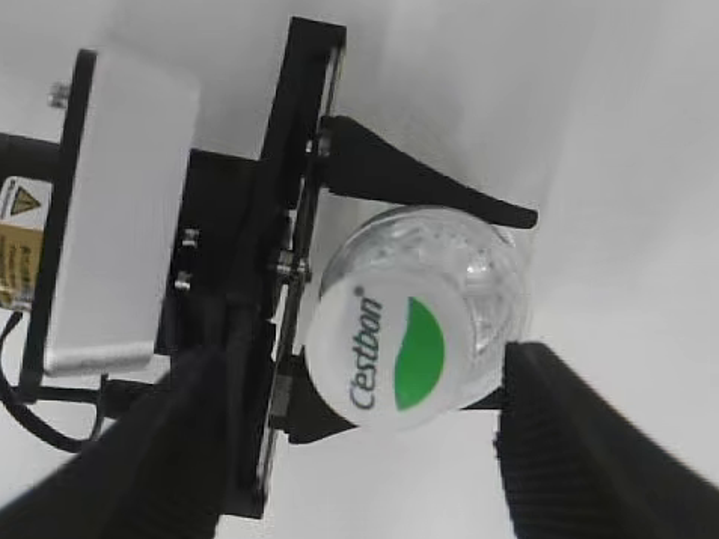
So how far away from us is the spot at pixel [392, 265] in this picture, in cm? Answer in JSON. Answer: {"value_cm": 13.5}
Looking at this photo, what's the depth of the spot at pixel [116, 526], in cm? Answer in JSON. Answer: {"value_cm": 7.3}
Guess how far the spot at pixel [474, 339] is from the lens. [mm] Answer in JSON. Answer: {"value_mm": 134}
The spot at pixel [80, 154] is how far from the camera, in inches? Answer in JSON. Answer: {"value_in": 5.8}
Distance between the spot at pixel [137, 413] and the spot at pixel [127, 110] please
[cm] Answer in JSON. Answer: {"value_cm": 7.5}
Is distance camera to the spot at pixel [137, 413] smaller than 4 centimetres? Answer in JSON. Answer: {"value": false}
